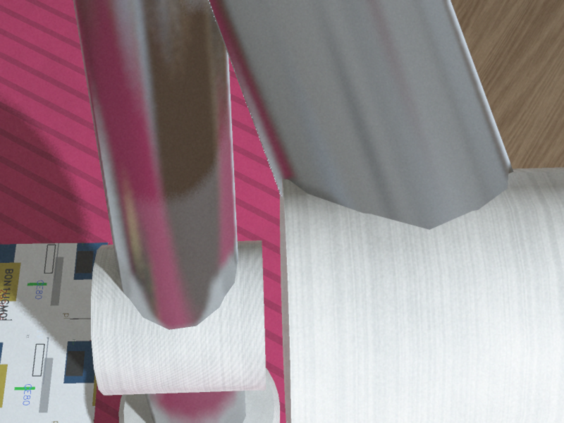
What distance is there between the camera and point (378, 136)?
0.899ft

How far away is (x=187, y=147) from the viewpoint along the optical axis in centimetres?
48.0

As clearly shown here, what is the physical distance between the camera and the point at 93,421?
761 mm

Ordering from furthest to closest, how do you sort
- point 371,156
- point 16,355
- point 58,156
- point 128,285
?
point 58,156 > point 16,355 > point 128,285 > point 371,156

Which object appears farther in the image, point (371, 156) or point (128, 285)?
point (128, 285)

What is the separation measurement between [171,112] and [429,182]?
0.694ft

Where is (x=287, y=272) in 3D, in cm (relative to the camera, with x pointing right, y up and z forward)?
(0.2, -1.6, 26.6)

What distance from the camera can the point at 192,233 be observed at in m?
0.517

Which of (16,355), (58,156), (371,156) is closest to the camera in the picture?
(371,156)

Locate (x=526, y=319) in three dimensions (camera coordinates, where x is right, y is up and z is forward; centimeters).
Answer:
(6.3, -2.8, 26.5)

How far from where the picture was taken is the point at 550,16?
2.226 meters

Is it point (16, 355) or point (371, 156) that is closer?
point (371, 156)

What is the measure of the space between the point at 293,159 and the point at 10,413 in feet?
1.793

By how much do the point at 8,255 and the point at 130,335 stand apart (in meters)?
0.310

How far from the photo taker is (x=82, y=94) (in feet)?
3.035

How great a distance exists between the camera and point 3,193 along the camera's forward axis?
86.8 cm

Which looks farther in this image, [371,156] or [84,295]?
[84,295]

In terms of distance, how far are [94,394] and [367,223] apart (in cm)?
54.2

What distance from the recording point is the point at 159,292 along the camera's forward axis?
543mm

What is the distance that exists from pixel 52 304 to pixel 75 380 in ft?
0.225

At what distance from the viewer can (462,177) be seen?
27.7 cm

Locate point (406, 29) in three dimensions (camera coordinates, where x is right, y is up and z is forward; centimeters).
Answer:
(3.4, 4.9, 27.6)

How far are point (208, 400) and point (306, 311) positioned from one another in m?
0.387
